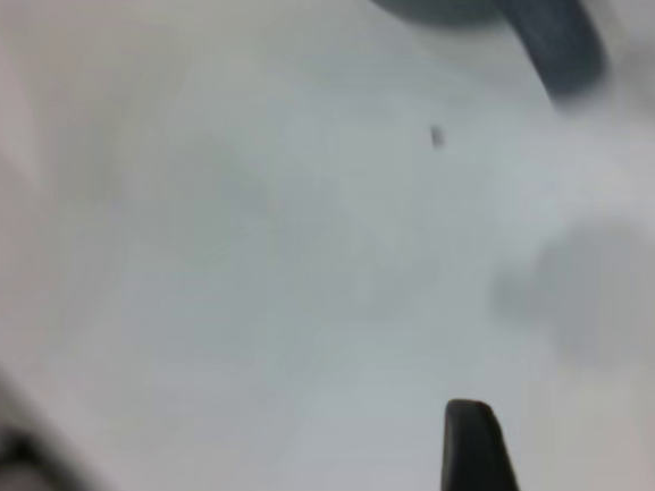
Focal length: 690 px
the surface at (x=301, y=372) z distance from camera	12in
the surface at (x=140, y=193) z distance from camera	13in
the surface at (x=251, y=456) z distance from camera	13in
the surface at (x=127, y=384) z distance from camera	13in
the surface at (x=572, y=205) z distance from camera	10in
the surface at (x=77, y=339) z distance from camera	14in
